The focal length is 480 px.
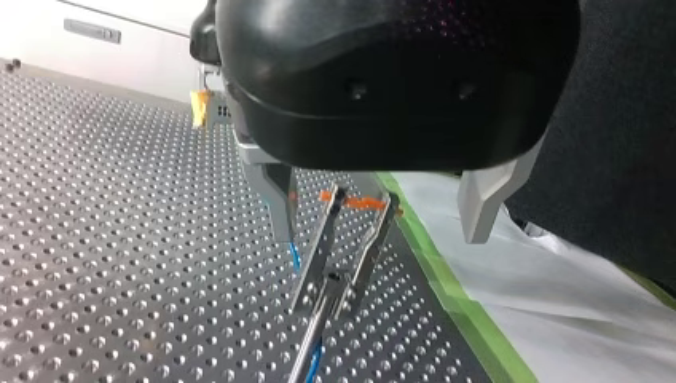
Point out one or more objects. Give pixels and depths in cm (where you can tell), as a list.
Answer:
- blue cable [295, 257]
- orange-tipped clip [322, 243]: 20.7 cm

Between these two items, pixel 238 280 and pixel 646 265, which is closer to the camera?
pixel 238 280

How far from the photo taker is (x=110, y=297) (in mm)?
341

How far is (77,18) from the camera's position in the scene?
102.0 centimetres

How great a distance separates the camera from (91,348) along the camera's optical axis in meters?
0.297

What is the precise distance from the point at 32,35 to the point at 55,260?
2.903 ft

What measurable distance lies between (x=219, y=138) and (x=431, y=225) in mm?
327

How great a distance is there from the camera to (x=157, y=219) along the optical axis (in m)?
0.451

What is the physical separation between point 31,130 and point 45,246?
0.231 m

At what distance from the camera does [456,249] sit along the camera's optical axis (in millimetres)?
621

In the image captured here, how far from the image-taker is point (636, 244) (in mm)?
779

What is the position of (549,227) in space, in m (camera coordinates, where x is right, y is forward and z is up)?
(0.360, 0.849, -0.036)

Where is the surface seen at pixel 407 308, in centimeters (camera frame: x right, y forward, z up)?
(6.0, 45.2, -9.5)

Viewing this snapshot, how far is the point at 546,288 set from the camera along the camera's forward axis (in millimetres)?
617

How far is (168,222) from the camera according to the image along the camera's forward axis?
1.478 ft

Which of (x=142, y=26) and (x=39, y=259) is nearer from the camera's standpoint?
(x=39, y=259)

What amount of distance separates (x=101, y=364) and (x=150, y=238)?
148 millimetres

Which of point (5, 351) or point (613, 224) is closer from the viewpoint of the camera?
point (5, 351)
